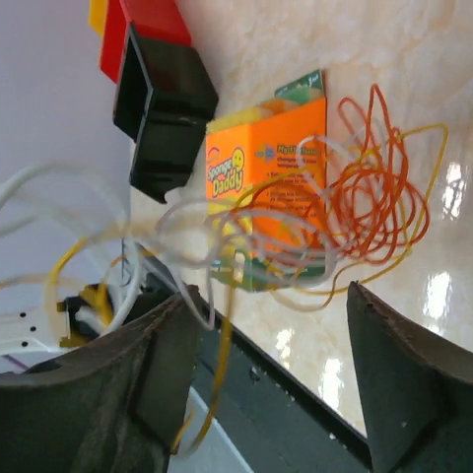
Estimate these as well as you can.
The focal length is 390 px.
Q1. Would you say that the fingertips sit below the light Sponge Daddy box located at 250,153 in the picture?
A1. Yep

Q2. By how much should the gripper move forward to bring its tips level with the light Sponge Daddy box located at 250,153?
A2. 0.126 metres

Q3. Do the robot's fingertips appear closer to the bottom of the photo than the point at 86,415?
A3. Nope

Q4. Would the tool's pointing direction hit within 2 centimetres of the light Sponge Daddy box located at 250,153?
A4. Nope

